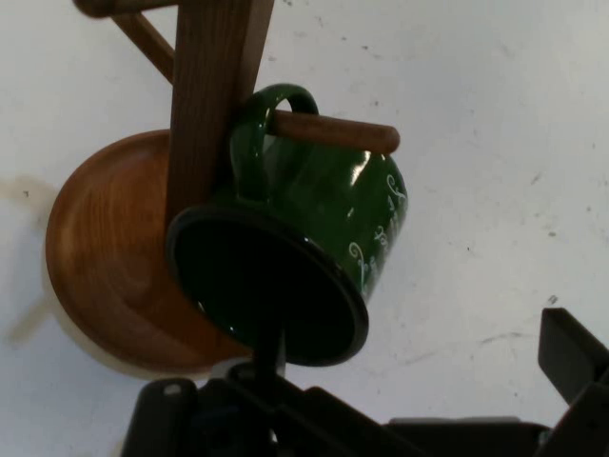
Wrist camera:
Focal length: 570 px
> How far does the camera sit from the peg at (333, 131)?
~7.6 in
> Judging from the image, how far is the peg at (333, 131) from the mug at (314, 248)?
~1.6 in
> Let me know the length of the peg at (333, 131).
~1.8 in
